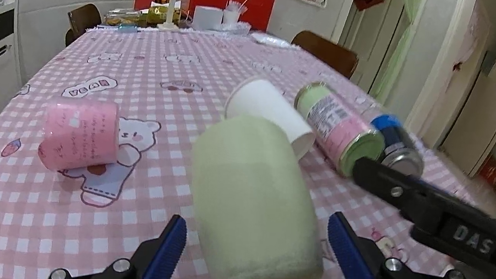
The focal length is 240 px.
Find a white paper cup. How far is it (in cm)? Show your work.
Location: (255, 96)
Opposite edges: (233, 91), (314, 138)
Size in pixels = √((314 − 233)² + (138 − 91)²) = 94 px
Actual size ≈ 10.0 cm
Depth = focal length × actual size / size in pixels = 240 × 10.0 / 94 = 25.5 cm
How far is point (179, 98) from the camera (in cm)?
32.0
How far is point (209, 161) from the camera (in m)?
0.138
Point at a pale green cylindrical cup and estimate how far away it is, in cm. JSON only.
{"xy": [255, 214], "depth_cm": 10.9}
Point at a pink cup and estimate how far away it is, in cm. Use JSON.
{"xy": [82, 129], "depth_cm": 15.0}
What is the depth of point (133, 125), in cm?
24.5
